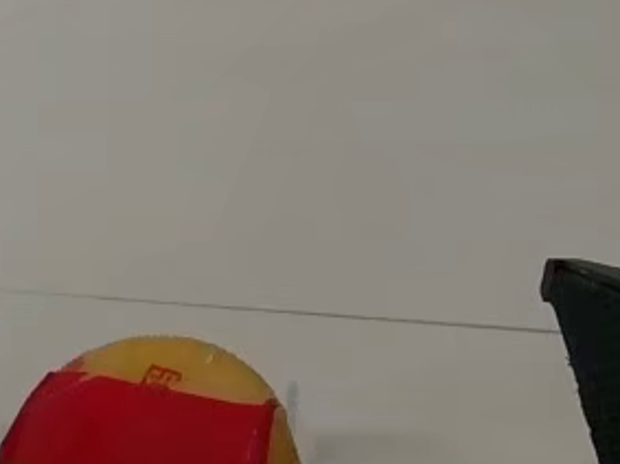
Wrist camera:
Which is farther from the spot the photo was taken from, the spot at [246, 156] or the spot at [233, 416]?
the spot at [246, 156]

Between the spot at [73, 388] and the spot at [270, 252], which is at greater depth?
the spot at [270, 252]

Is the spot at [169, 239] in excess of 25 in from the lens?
no

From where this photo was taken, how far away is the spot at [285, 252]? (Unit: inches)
14.1 in

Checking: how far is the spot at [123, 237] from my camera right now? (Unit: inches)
14.3 in

